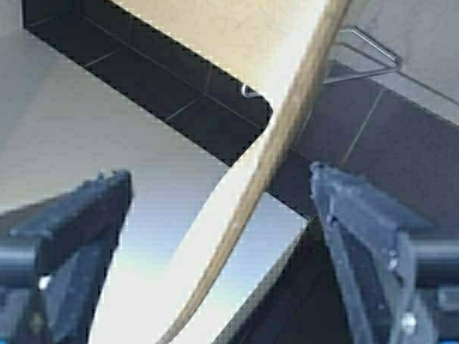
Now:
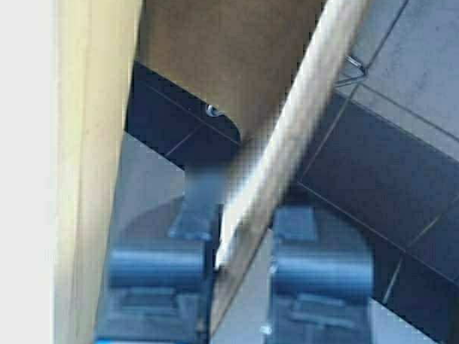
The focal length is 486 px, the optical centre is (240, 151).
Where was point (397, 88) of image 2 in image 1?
[444, 80]
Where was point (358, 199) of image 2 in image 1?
[409, 194]
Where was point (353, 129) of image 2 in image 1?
[401, 123]
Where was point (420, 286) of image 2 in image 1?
out of view
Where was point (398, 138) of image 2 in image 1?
[447, 131]
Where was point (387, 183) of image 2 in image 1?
[437, 176]
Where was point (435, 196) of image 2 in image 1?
out of view
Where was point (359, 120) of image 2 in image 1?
[407, 114]
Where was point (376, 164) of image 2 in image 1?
[426, 158]
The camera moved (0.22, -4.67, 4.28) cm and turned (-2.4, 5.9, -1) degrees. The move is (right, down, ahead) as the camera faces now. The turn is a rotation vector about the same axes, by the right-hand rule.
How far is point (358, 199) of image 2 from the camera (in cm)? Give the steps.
In image 1: (409, 194)
Lens distortion: small
Without the rotation = (409, 194) rotated by (2.4, -5.9, 1) degrees = (354, 175)
Shift in y = 175 - 199 = -24 px
Pixels from centre = 175 - 151 = 24 px
Depth = (focal length * move down - pixels from centre * move ahead) / shift = (486 * (-4.67) - 24 * 4.28) / (-24) = (-2269.62 - 102.72) / (-24) = -2372.34 / (-24) = 98.8 cm
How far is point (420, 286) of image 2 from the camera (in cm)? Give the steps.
In image 1: out of view, so can't triangulate
Estimated depth ~ 105.7 cm
